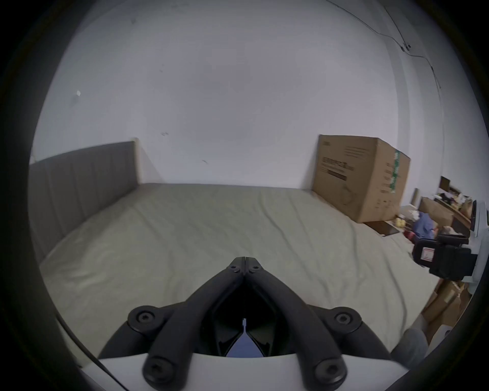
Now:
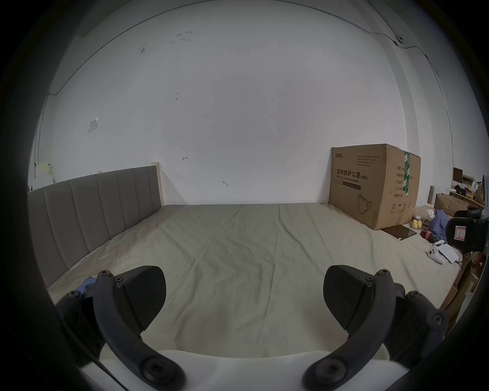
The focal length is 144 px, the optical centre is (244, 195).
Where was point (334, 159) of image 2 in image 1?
[321, 147]
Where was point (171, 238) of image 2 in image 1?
[145, 219]
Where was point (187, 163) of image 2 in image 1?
[167, 139]
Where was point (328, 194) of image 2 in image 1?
[312, 181]
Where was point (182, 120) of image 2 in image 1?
[165, 94]
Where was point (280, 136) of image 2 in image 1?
[267, 117]
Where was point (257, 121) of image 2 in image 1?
[244, 100]
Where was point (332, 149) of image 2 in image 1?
[320, 136]
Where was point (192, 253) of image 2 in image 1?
[166, 237]
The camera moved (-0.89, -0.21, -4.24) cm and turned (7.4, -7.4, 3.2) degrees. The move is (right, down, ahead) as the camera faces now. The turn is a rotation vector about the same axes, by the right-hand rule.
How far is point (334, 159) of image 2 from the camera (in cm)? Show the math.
In image 1: (321, 147)
Lens distortion: too large to triangulate
Depth by eye ~ 106.5 cm
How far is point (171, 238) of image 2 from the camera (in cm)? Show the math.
In image 1: (145, 219)
Lens distortion: too large to triangulate
Depth by eye ~ 61.8 cm
